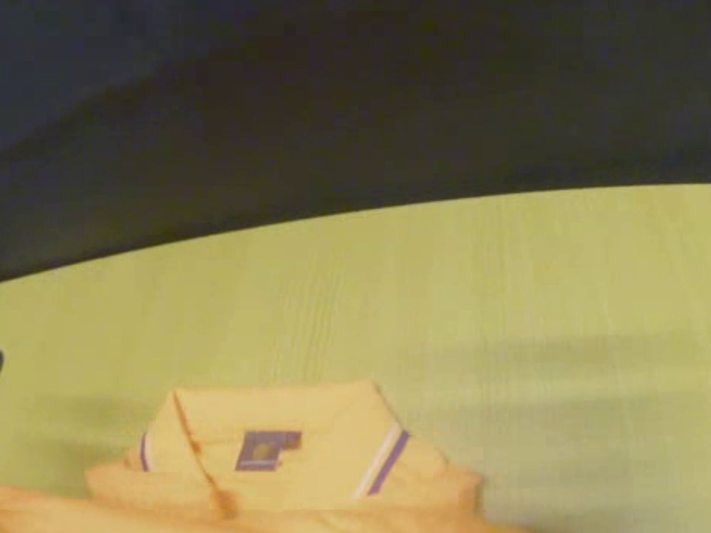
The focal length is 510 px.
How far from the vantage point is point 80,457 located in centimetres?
34.2

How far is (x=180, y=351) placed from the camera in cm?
39.1

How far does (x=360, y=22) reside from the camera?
30.2 centimetres

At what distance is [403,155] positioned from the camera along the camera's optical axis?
1.268 feet

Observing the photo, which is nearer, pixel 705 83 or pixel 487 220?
pixel 705 83

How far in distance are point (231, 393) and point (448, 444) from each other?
0.157m

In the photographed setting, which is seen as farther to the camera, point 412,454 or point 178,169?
point 178,169

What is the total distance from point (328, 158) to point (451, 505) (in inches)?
11.97

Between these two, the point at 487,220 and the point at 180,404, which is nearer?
the point at 180,404

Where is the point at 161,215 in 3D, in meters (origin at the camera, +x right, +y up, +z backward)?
(-0.199, 0.063, -0.485)

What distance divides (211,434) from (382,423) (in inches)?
4.78

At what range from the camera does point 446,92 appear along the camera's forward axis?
0.335m

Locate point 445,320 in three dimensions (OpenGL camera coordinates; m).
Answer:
(0.060, -0.040, -0.328)

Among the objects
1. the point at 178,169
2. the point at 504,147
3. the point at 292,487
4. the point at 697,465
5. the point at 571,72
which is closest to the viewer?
the point at 697,465

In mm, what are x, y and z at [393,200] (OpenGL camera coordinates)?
(32, 65, -427)

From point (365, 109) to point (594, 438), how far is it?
11.68 inches

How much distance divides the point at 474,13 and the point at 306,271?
257mm

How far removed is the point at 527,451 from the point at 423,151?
0.260 meters

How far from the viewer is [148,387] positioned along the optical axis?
1.225 feet

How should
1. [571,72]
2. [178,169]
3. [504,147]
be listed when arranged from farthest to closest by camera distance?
[178,169] > [504,147] > [571,72]

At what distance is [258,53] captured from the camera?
332mm

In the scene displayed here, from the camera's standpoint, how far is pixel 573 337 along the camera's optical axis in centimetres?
28.6

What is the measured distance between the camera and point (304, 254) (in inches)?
16.72
